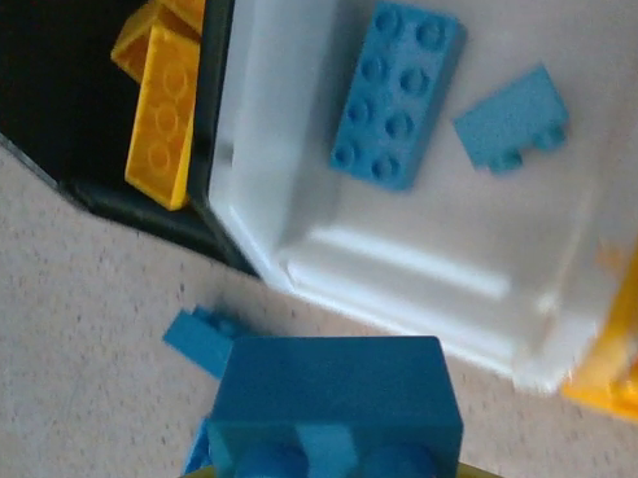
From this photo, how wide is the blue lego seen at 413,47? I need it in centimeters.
3.4 centimeters

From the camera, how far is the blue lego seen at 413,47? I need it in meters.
0.179 meters

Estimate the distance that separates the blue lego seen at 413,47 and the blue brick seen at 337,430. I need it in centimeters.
15.9 centimeters

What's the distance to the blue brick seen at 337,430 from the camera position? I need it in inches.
2.5 inches

